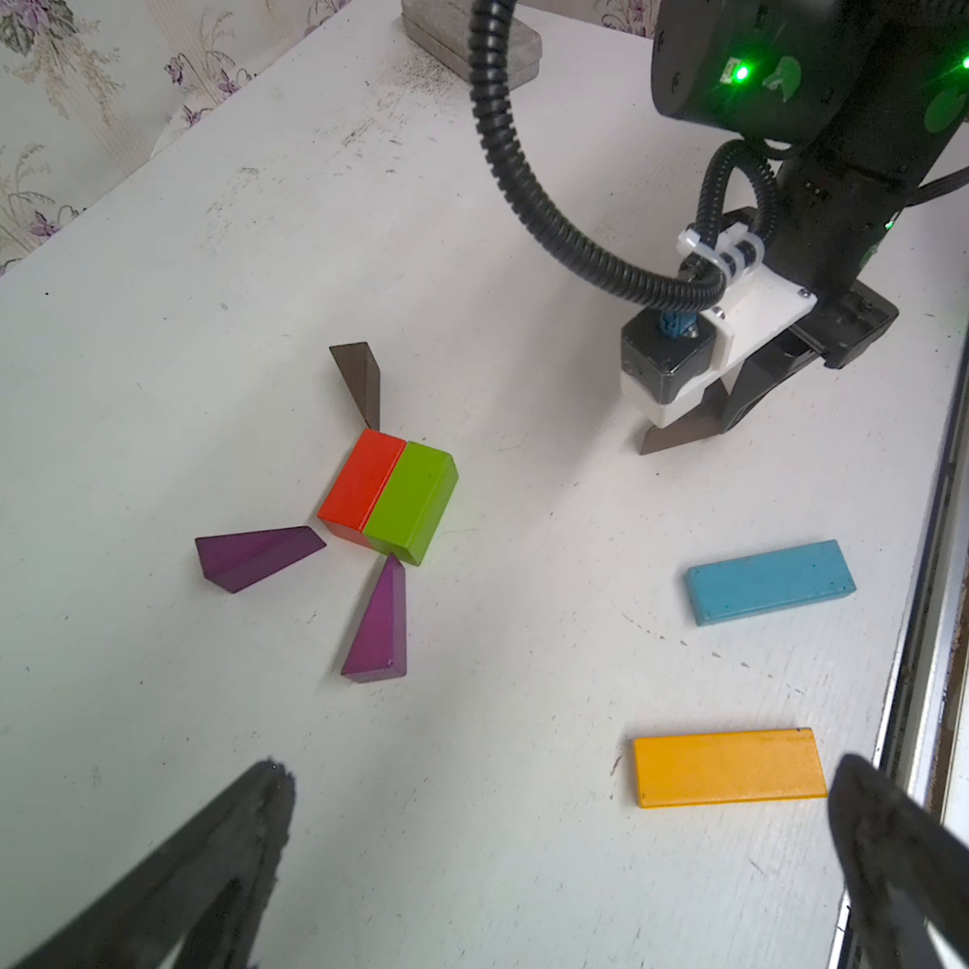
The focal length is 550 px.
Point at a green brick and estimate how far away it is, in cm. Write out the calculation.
Pixel: (410, 506)
Endpoints: (389, 554), (435, 449)
Size in pixels = √((435 - 389)² + (554 - 449)²) = 115 px
Physical size ≈ 6.3 cm
Distance = focal length × physical size / size in pixels = 550 × 6.3 / 115 = 30.1 cm
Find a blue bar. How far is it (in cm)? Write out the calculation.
Pixel: (792, 576)
Endpoints: (690, 597), (847, 566)
Size in pixels = √((847 - 690)² + (597 - 566)²) = 160 px
Physical size ≈ 9.3 cm
Distance = focal length × physical size / size in pixels = 550 × 9.3 / 160 = 32.0 cm
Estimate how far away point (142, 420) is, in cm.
37.5
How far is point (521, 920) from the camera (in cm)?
25.2
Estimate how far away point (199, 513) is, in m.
0.344
